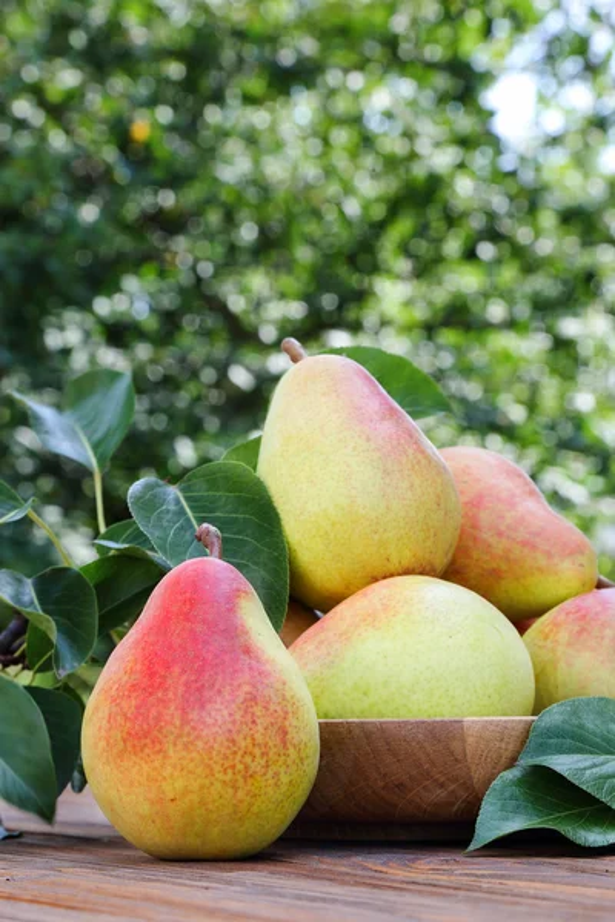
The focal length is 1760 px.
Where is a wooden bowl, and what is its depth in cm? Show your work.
Location: (408, 776)
Endpoints: (294, 822), (525, 742)
Span in the image = sqrt((525 - 294)^2 + (822 - 742)^2) = 244 px
True span ≈ 7.7 cm
Depth = focal length * true span / span in the image = 1760 * 7.7 / 244 = 55.5 cm
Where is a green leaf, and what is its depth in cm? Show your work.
Location: (225, 512)
Endpoints: (146, 478), (288, 569)
Span in the image = sqrt((288 - 146)^2 + (569 - 478)^2) = 169 px
True span ≈ 5.9 cm
Depth = focal length * true span / span in the image = 1760 * 5.9 / 169 = 61.4 cm
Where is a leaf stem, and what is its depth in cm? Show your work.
Location: (99, 500)
Endpoints: (96, 467), (102, 532)
Span in the image = sqrt((102 - 96)^2 + (532 - 467)^2) = 65 px
True span ≈ 2.7 cm
Depth = focal length * true span / span in the image = 1760 * 2.7 / 65 = 73.1 cm
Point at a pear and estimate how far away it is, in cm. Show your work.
Location: (202, 719)
Endpoints: (196, 858), (208, 526)
Span in the image = sqrt((208 - 196)^2 + (858 - 526)^2) = 332 px
True span ≈ 9.9 cm
Depth = focal length * true span / span in the image = 1760 * 9.9 / 332 = 52.5 cm
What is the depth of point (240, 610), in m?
0.546
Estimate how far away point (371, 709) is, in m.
0.573
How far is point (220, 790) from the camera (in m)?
0.513
